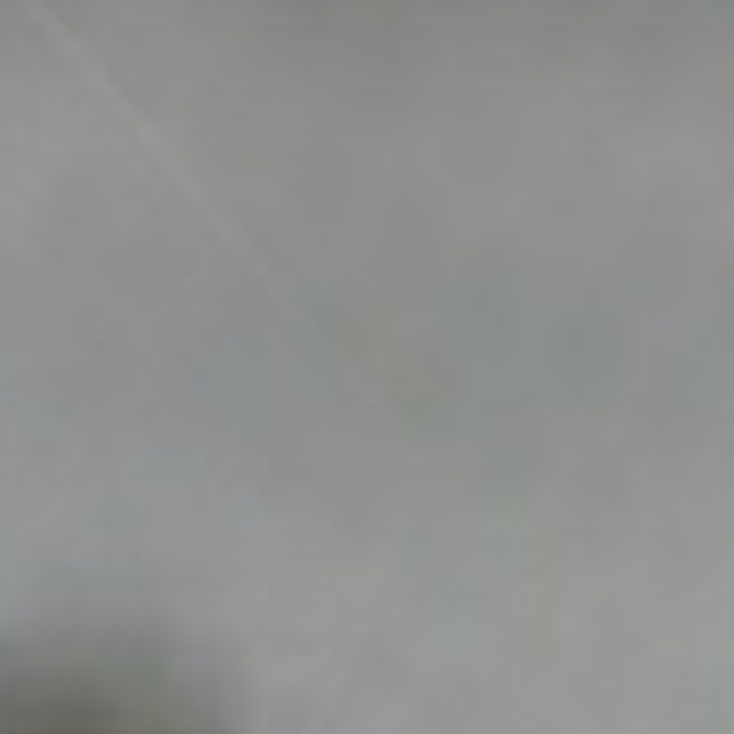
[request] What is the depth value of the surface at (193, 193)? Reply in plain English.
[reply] The surface at (193, 193) is at a depth of 12cm.
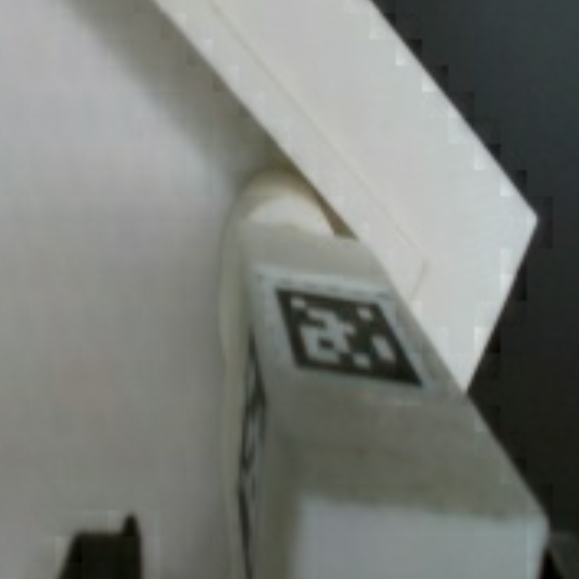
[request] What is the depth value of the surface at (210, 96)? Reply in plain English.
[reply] The surface at (210, 96) is at a depth of 14cm.
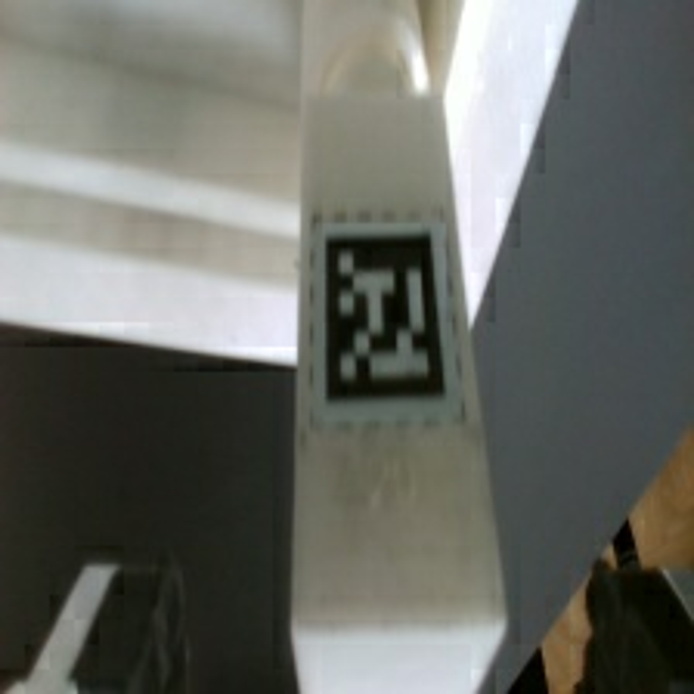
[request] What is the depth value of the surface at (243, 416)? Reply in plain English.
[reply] The surface at (243, 416) is at a depth of 22cm.
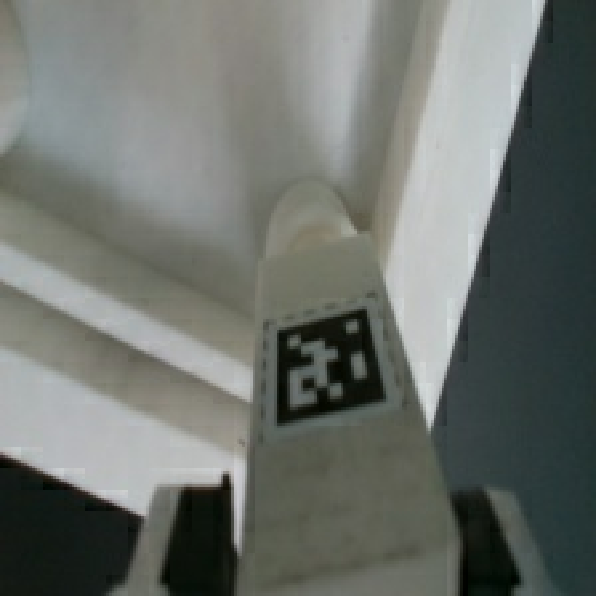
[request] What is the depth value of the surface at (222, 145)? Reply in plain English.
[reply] The surface at (222, 145) is at a depth of 14cm.
